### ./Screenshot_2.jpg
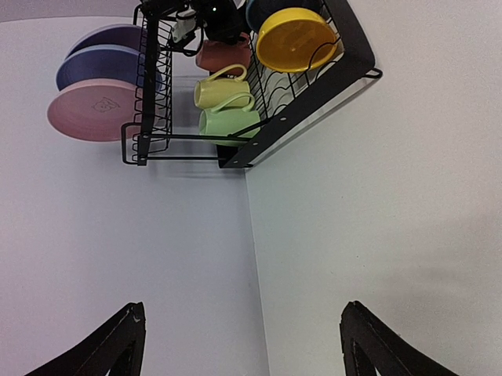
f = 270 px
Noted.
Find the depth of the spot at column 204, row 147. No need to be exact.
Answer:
I'd estimate 644 millimeters.
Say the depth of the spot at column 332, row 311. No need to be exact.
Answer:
The camera is 363 millimeters from the spot at column 332, row 311.
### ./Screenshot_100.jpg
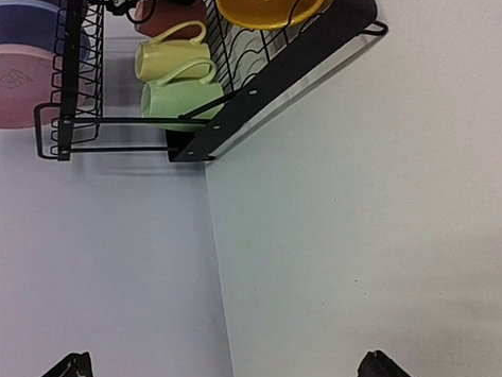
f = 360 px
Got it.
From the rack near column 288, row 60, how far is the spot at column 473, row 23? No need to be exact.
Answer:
The distance is about 162 millimeters.
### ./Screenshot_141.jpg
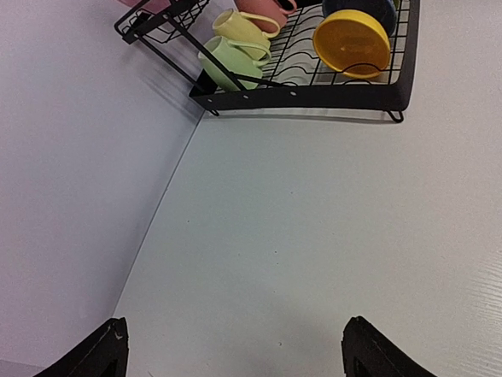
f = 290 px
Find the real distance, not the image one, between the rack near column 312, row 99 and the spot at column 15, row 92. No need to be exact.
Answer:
Roughly 486 millimeters in a straight line.
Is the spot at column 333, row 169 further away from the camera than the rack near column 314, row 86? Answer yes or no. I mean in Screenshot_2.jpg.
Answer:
Yes
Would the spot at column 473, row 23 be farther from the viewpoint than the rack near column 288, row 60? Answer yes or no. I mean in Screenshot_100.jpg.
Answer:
No
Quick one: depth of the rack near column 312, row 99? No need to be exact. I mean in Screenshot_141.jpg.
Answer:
Maybe 379 millimeters.
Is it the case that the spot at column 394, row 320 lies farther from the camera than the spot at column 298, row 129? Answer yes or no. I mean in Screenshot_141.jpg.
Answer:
No
